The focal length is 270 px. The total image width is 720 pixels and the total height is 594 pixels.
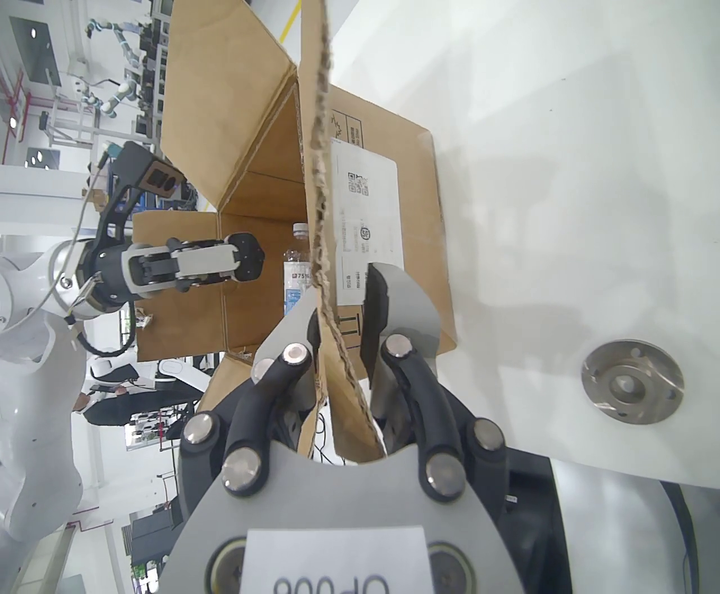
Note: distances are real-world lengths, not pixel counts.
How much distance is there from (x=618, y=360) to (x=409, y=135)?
24.4 cm

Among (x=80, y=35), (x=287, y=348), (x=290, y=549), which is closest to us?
(x=290, y=549)

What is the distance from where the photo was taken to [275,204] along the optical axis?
417 millimetres

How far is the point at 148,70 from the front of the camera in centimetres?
387.2

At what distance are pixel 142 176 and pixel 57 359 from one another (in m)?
0.210

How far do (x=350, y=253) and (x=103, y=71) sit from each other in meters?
6.653

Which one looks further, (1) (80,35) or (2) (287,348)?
(1) (80,35)

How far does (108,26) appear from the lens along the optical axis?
3.545 meters

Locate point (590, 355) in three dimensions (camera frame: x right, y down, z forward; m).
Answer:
(0.178, 0.050, 0.184)

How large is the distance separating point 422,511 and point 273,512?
0.096 feet

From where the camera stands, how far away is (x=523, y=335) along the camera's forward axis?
0.731ft

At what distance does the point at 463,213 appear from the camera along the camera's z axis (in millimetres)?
261

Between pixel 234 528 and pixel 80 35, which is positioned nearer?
pixel 234 528

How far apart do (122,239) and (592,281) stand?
16.87 inches

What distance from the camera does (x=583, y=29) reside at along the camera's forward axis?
0.557 ft

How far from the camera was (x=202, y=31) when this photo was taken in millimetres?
208

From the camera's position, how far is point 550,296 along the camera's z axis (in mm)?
205

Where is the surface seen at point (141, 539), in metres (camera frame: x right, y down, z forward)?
(-2.415, 2.978, 2.877)

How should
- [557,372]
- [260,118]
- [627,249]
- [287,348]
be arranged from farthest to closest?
[260,118], [557,372], [627,249], [287,348]

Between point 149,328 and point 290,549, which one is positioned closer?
point 290,549

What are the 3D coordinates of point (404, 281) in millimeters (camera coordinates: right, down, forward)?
(23, -2, 110)

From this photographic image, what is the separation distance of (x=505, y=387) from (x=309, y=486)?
241 millimetres

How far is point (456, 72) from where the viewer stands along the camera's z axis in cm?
25.5
